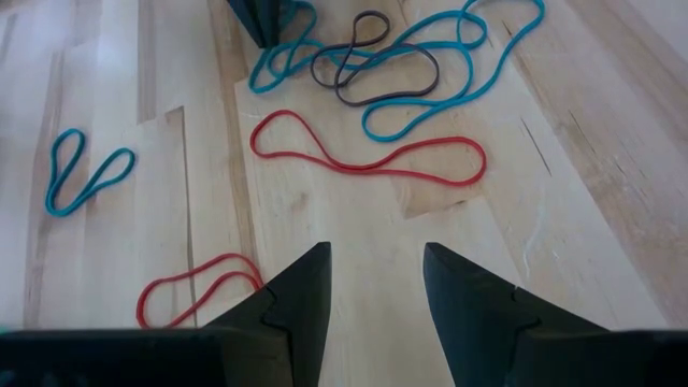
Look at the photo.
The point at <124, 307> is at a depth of 21.5 cm.
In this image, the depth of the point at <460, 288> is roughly 7.8 cm.
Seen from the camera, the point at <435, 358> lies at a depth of 16.1 cm.
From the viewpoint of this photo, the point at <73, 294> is 23.0 cm away.
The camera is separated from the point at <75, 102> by 30.2 cm.
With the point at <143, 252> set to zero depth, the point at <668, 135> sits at -5.9 cm.
